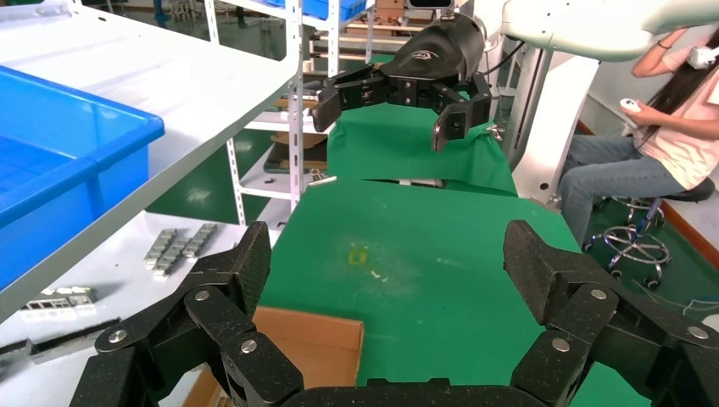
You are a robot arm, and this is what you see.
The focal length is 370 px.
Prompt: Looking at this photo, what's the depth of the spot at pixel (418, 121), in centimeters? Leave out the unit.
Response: 137.8

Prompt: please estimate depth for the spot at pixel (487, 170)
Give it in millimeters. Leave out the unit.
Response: 1351

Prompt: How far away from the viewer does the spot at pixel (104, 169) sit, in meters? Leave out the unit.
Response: 0.284

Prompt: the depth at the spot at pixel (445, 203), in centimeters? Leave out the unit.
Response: 86.6

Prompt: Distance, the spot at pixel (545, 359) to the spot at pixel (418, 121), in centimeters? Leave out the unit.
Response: 135.5

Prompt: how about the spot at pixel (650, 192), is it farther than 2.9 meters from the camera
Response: No.

